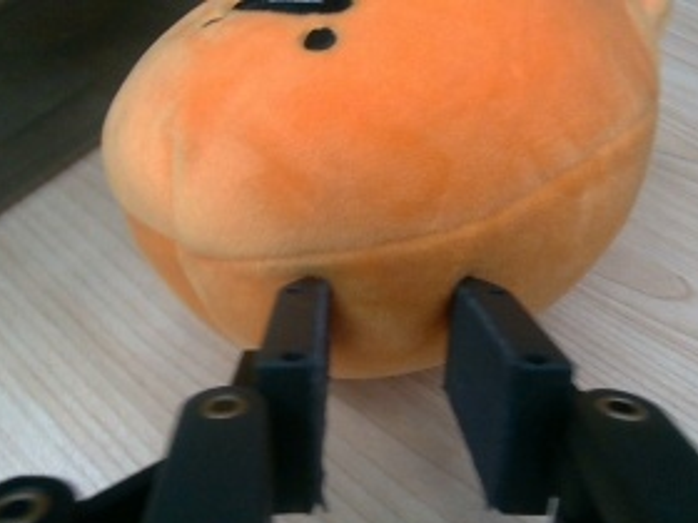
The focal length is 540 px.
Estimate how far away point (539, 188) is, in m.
0.095
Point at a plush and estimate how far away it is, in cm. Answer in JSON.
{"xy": [385, 145], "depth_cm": 9.1}
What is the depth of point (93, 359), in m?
0.175
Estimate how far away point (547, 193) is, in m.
0.096
